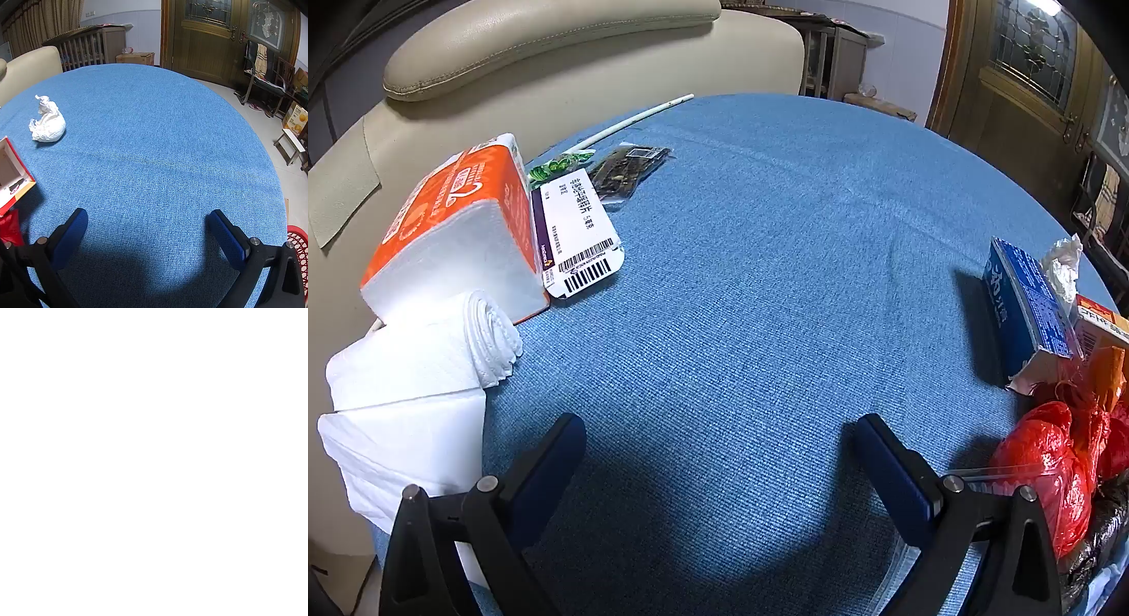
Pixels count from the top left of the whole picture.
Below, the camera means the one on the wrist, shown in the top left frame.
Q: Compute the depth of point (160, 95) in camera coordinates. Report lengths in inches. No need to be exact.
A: I'd say 10 inches.
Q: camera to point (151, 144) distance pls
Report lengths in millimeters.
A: About 165 millimeters from the camera.
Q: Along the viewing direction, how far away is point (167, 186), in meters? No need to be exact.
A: 0.13 meters or so.
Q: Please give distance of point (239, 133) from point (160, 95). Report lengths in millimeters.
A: Approximately 150 millimeters.
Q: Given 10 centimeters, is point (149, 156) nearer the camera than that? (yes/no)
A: No
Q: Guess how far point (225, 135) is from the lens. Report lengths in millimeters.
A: Looks like 185 millimeters.
